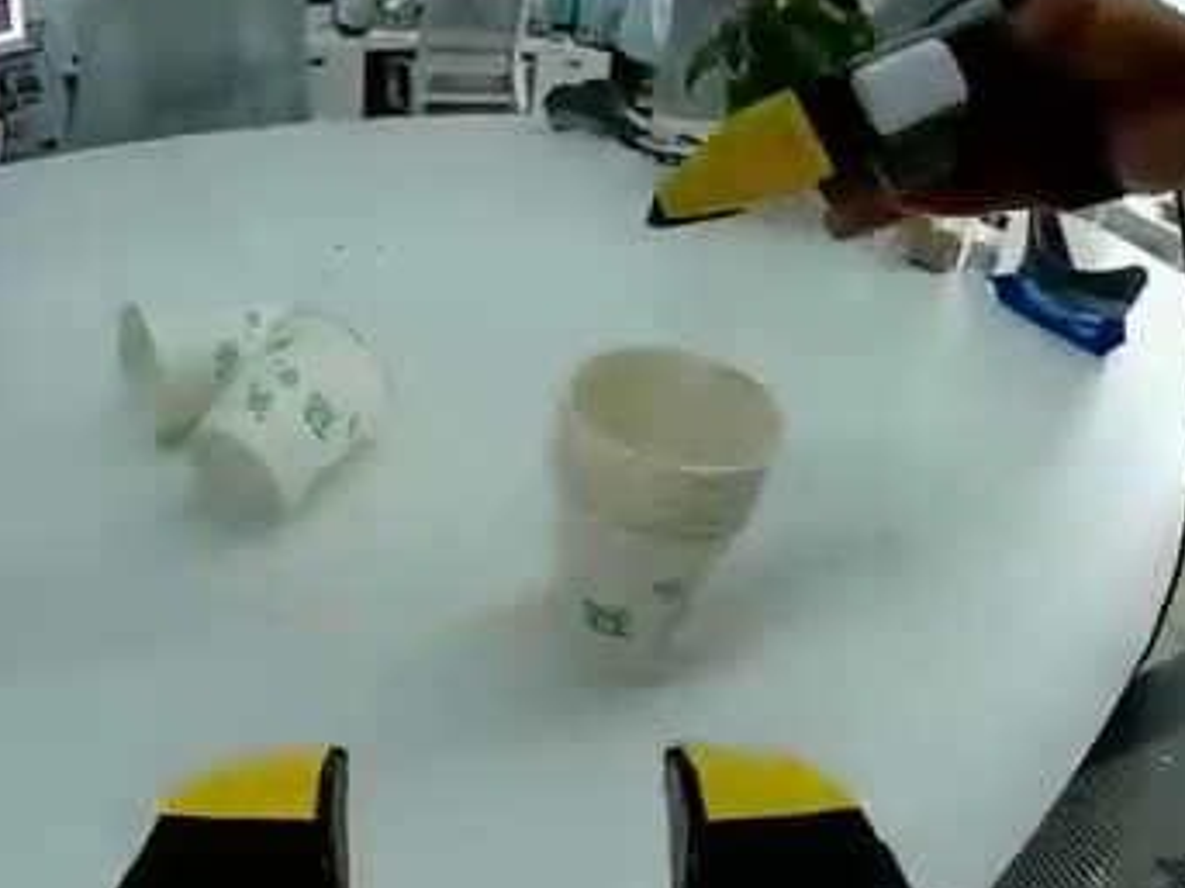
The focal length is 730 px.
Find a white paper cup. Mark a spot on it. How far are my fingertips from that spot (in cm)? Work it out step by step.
Where the fingertips would meet: at (492, 694), depth ≈ 12.4 cm
White paper cup: at (305, 402), depth ≈ 30.8 cm
Forward = object depth - fingertip depth = 30.8 - 12.4 = 18.4 cm
Right of the fingertips ≈ -8.4 cm
Down from the fingertips ≈ -5.5 cm
Distance = sqrt(forward^2 + right^2 + down^2) = sqrt(18.4^2 + (-8.4)^2 + (-5.5)^2) = 21.0 cm
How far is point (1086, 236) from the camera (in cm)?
117.5
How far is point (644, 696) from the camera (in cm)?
25.5
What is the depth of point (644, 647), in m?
0.25
